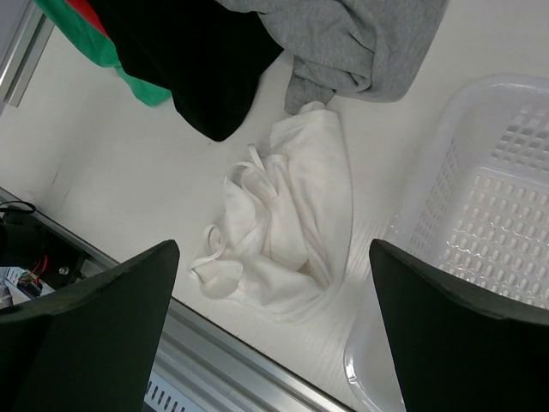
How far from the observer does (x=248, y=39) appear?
40.2cm

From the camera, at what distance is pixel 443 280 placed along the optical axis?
97 millimetres

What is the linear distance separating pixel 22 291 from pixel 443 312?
636 mm

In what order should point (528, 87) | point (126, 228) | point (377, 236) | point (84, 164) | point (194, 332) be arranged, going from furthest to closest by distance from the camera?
point (84, 164)
point (126, 228)
point (194, 332)
point (377, 236)
point (528, 87)

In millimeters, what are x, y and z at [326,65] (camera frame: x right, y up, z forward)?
(56, 159, 367)

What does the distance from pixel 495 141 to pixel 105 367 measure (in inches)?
12.87

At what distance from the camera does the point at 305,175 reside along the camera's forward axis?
1.260 ft

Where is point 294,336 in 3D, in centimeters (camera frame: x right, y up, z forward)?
(2.1, -13.7, 36.6)

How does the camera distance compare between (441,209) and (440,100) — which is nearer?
(441,209)

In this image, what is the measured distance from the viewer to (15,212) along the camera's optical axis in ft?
1.801

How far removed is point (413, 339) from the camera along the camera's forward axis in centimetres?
10.5

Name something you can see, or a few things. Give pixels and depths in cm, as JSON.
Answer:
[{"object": "white basket", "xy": [480, 223], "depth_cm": 32.0}, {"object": "tabletop", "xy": [129, 172], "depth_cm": 49.0}, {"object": "grey garment", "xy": [360, 43], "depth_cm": 35.8}, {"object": "crumpled white garment", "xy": [292, 232], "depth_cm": 37.8}, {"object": "black garment", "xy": [197, 60], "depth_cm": 38.4}]

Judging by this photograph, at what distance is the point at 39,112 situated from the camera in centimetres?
58.7

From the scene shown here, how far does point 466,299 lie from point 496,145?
10.62 inches

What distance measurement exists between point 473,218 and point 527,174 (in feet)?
0.197

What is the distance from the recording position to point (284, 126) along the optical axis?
0.398 m

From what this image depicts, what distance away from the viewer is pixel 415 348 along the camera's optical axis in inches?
4.07

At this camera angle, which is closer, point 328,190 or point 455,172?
point 455,172
